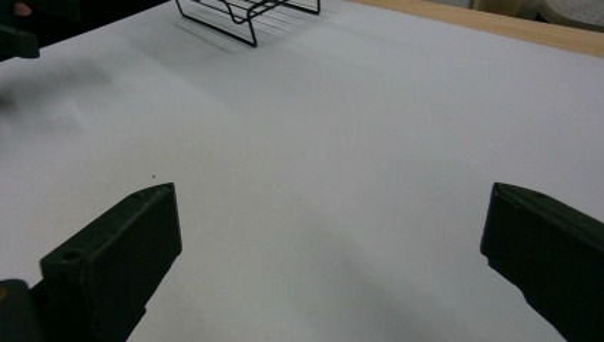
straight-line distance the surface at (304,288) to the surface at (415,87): 7.9 inches
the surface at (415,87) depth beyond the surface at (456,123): 1.5 inches
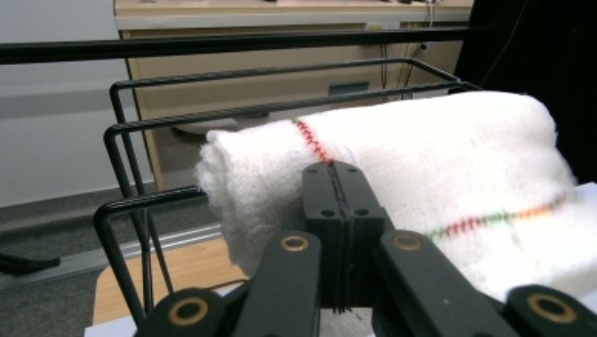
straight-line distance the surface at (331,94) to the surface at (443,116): 58.0 inches
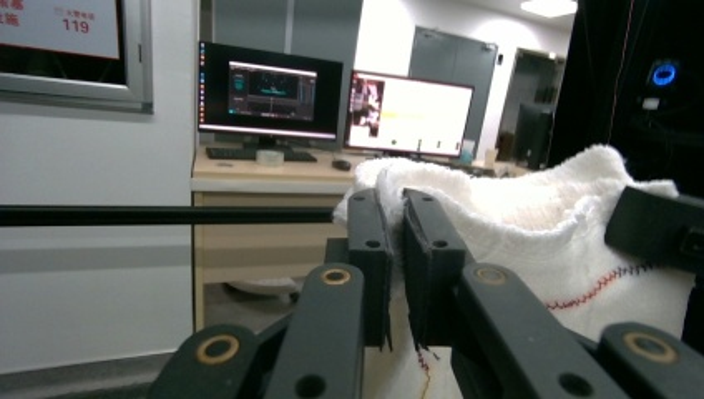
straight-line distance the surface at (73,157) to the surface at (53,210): 11.4 inches
